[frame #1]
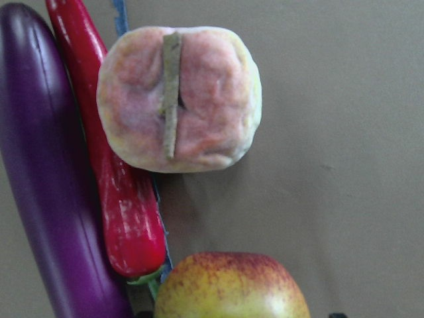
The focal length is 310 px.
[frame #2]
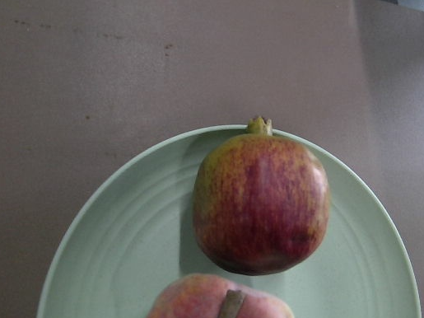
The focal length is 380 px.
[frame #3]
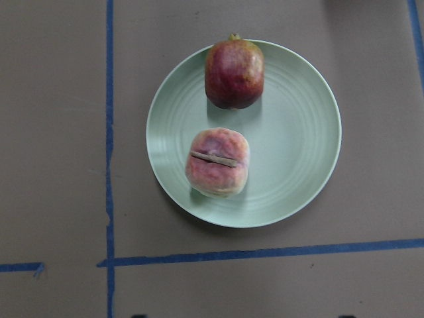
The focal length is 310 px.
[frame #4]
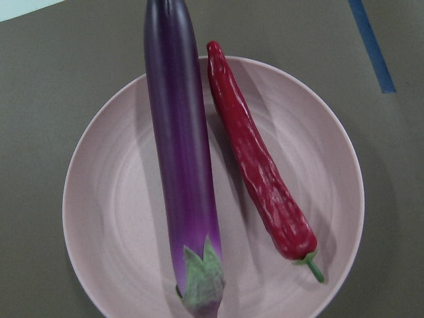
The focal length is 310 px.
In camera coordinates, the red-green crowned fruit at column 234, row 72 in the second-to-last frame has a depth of 32.5 cm.
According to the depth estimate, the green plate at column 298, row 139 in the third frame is 37.4 cm from the camera.
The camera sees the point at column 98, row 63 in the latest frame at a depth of 31.3 cm.
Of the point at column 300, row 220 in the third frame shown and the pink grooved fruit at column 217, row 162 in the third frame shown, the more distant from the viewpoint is the point at column 300, row 220 in the third frame shown.
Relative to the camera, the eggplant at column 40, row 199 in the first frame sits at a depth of 15.3 cm.
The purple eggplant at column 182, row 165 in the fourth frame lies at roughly 21.6 cm from the camera.
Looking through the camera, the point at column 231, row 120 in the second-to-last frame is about 39.0 cm away.
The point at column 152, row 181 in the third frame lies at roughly 39.4 cm from the camera.
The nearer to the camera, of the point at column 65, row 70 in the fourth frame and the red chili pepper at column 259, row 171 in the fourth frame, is the red chili pepper at column 259, row 171 in the fourth frame.
